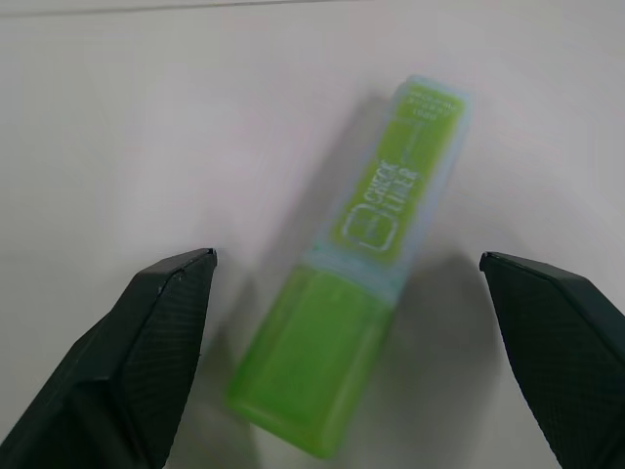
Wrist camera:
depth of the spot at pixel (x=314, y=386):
7 centimeters.
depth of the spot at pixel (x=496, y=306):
9 centimeters.
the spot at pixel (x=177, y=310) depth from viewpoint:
7 centimeters.
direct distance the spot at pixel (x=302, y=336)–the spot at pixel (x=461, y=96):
8 centimeters.
